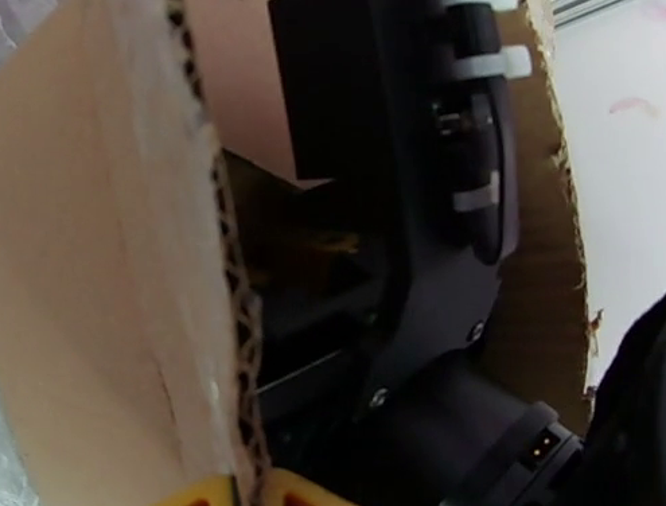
- quick q: the spot at (50,339) under 30 centimeters from the cam? Return a boolean.
- true
- Is it the case that the spot at (653,242) is closer to the camera than the spot at (463,61)? Return a boolean.
- false
- Estimate the camera's range to the spot at (326,43). In cm, please.
- 10.6 centimeters
